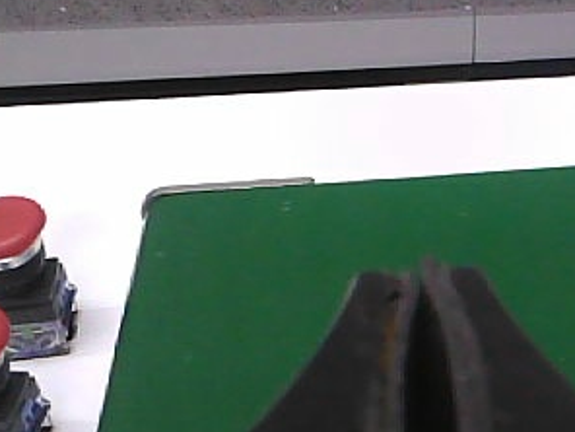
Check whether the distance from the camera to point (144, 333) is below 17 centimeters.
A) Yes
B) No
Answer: B
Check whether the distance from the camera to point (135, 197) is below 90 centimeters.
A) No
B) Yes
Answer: B
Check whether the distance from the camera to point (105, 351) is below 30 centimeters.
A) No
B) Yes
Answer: A
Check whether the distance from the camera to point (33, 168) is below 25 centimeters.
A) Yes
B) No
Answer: B
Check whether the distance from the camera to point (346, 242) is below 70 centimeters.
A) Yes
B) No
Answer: A
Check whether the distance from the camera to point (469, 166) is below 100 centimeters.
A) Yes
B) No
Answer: A
